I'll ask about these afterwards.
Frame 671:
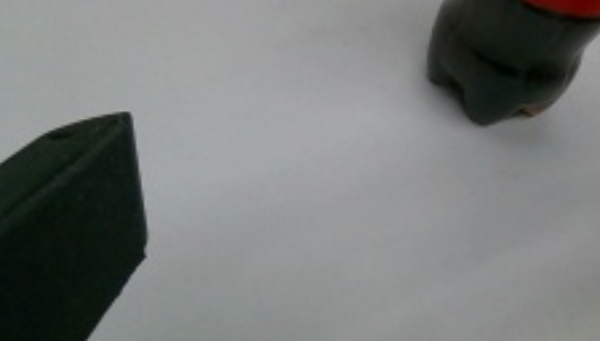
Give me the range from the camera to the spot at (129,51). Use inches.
9.4
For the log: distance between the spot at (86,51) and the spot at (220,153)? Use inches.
2.7
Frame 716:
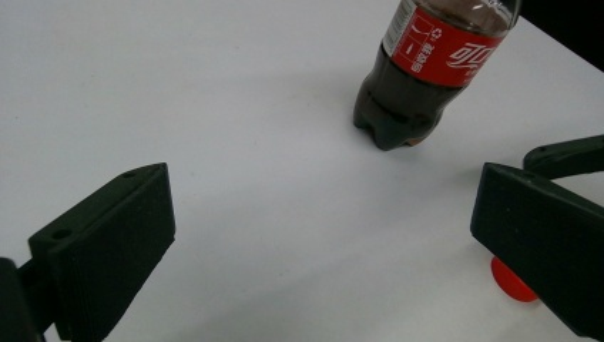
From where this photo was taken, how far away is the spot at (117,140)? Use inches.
7.5
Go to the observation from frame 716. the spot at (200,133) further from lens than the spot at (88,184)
Yes.
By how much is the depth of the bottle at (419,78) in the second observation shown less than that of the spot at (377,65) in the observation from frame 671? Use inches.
2.8
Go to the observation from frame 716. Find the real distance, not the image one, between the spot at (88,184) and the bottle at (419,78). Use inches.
7.8
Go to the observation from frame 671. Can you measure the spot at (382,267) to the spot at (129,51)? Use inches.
5.1
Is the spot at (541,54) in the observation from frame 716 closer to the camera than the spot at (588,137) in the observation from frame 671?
No.
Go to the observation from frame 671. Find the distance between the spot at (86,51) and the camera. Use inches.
9.3
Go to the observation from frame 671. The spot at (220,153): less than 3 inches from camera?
No.
